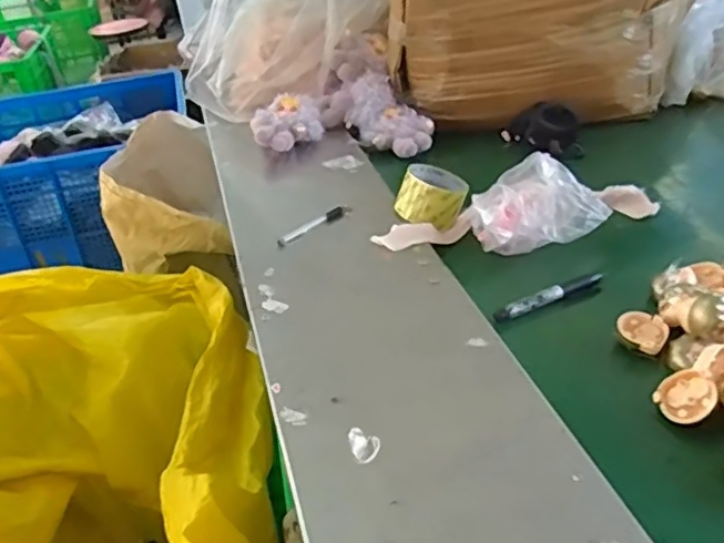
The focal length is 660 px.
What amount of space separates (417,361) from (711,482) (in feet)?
0.867

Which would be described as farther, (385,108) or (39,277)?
(385,108)

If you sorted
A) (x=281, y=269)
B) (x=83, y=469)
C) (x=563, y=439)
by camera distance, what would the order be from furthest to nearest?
(x=83, y=469) → (x=281, y=269) → (x=563, y=439)

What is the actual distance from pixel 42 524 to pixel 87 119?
5.139 ft

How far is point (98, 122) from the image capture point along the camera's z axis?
2.070 metres

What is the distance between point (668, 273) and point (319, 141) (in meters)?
0.594

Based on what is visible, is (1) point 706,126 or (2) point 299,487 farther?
(1) point 706,126

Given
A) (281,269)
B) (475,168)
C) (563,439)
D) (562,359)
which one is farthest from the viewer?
(475,168)

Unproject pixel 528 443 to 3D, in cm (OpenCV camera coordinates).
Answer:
(14.0, 14.5, 56.6)

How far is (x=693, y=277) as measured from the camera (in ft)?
2.401

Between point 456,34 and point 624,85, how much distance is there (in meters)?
0.299

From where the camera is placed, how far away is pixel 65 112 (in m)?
2.263

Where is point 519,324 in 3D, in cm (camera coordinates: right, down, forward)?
(17.3, 5.8, 74.2)

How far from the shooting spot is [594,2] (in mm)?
1032

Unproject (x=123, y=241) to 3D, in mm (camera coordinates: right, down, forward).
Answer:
(-436, -56, 1185)

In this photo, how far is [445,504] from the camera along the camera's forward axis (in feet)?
1.710

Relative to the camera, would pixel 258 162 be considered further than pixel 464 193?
Yes

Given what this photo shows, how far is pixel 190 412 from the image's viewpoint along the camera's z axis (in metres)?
0.827

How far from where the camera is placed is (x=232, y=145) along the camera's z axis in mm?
1193

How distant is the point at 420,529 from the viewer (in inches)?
19.72

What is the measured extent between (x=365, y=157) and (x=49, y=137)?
50.75 inches

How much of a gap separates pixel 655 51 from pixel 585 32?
13.6cm

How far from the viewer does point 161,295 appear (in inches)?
41.98
